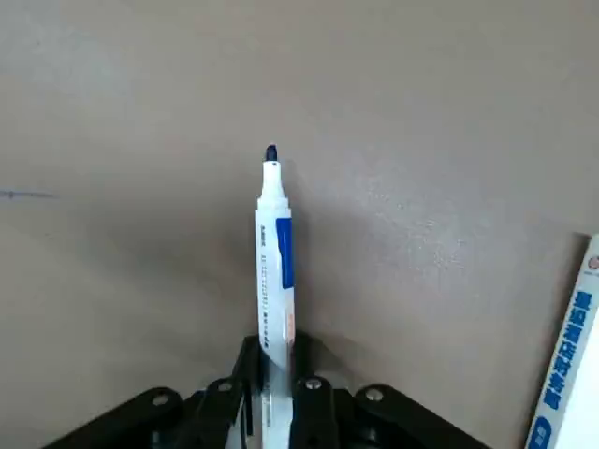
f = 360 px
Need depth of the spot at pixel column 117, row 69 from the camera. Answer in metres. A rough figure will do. Approximately 0.16 m
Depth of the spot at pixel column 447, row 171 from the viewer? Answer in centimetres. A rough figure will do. Approximately 15 cm
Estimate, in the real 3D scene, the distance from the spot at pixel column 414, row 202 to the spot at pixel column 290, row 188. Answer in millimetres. Approximately 53 mm
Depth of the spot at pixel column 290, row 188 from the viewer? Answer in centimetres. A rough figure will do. Approximately 16 cm
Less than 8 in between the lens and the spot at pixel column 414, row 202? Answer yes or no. Yes
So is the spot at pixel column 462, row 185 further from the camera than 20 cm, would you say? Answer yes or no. No
